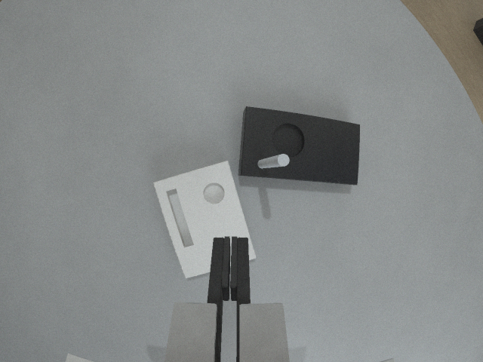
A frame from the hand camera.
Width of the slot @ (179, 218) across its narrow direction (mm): 6 millimeters
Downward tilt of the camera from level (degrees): 83 deg
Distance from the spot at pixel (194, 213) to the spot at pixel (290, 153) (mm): 68 millimeters
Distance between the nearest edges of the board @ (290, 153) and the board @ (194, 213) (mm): 4 millimeters
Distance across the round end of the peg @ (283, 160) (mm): 5 millimeters
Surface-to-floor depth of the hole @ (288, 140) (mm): 4 millimeters
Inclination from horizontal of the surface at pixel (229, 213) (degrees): 0 deg
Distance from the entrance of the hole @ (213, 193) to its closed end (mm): 3 millimeters
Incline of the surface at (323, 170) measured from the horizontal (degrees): 0 deg
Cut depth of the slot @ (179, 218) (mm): 6 millimeters
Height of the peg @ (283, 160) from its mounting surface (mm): 43 millimeters
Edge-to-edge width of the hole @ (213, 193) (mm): 12 millimeters
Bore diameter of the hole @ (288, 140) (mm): 20 millimeters
